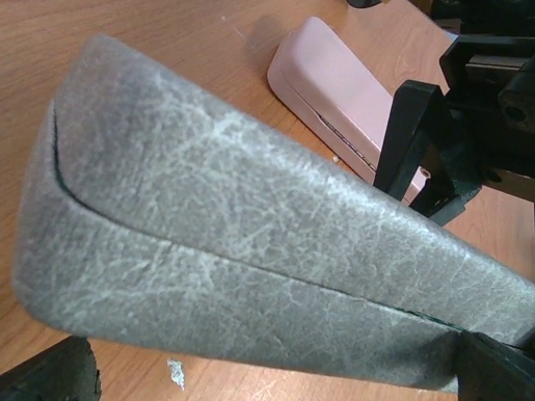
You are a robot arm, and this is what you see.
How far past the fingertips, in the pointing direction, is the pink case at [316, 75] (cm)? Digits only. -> 20.4
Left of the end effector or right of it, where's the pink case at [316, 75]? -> right
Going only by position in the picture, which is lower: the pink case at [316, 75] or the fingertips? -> the fingertips
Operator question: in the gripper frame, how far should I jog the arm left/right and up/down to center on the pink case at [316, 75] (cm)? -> 2.8 right / 4.2 up
